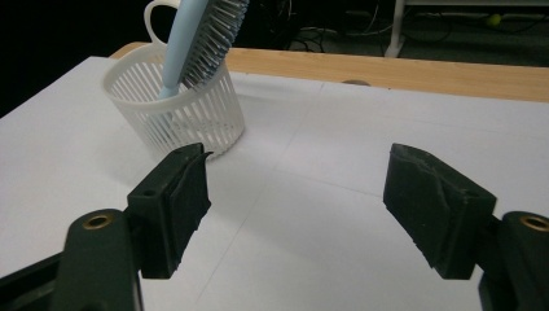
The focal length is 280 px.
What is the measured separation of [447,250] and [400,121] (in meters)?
0.242

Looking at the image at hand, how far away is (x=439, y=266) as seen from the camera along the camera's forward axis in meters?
0.076

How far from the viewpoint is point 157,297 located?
0.717 feet

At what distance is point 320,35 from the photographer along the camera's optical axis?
1.893 m

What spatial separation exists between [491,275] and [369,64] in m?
0.381

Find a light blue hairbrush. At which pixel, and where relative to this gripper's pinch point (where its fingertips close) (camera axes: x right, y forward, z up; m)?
[200, 39], offset (-0.061, 0.087, 0.089)

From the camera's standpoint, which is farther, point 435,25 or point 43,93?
point 435,25

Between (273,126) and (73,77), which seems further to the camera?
(73,77)

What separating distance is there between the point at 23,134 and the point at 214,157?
1.115 feet

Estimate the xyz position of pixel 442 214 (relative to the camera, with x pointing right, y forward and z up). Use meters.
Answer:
(0.044, 0.073, -0.016)

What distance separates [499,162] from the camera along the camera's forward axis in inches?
9.33

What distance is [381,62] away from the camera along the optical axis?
0.399 metres

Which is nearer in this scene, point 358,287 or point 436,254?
point 436,254

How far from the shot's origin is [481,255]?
0.069 metres

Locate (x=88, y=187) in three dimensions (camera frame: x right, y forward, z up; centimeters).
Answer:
(-21.2, 31.9, -3.7)

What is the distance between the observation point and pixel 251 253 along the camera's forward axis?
0.747 ft

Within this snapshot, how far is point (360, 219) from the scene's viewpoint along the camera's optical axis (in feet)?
0.748

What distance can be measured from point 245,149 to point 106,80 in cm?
15.9

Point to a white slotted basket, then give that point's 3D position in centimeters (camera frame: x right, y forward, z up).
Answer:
(175,108), at (-8.4, 24.1, 4.0)
